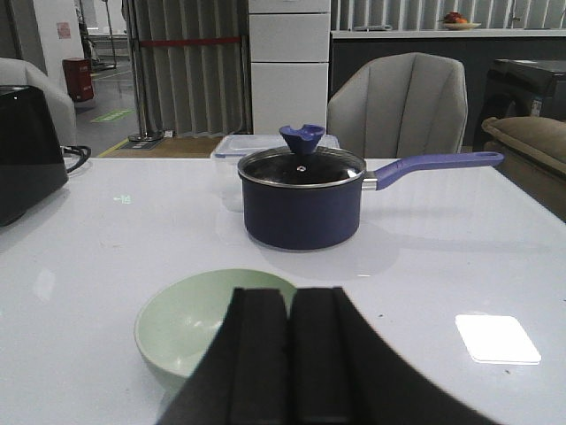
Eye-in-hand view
Q: Say which is nearer to the lens: the pot at column 303, row 199 or the green bowl at column 190, row 322. Use a full sentence.
A: For the pot at column 303, row 199 versus the green bowl at column 190, row 322, closer to the camera is the green bowl.
Q: The pot at column 303, row 199 from the green bowl at column 190, row 322, distance? Use a full sentence.
A: The vector from the pot at column 303, row 199 to the green bowl at column 190, row 322 has a length of 7.7 inches.
Q: the surface at column 52, row 180 further than 44 inches from cam
Return a boolean.
A: False
Q: Let me know whether the surface at column 85, row 251 is farther from the camera than 11 inches. Return a boolean.
A: True
Q: Which sits further from the lens, the surface at column 483, row 396 or the surface at column 77, row 163? Use a full sentence.
A: When the surface at column 77, row 163 and the surface at column 483, row 396 are compared by camera distance, the farther is the surface at column 77, row 163.
